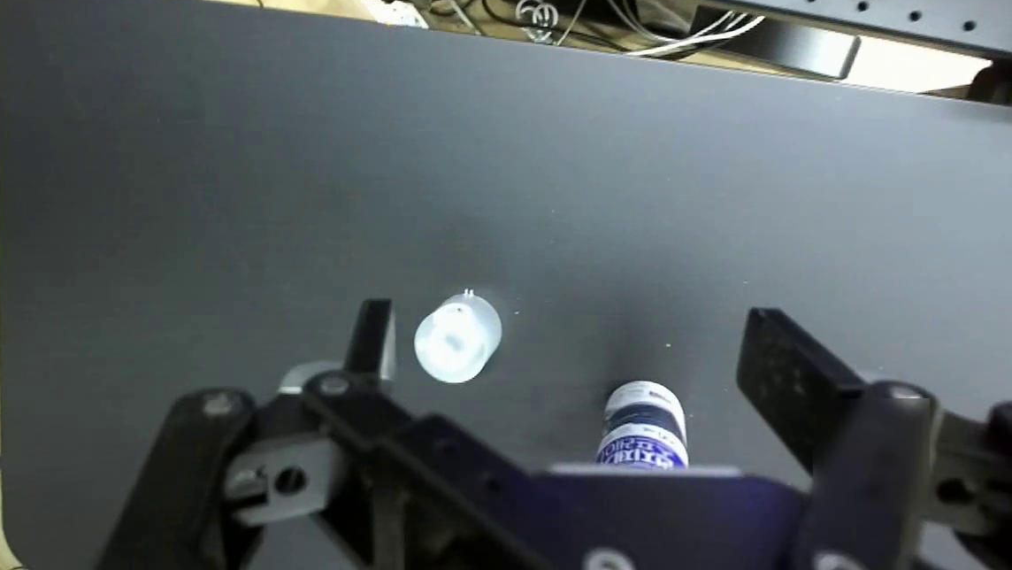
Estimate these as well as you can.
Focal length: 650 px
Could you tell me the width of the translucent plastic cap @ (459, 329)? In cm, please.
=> 7.7
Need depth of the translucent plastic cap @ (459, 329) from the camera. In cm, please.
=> 50.0
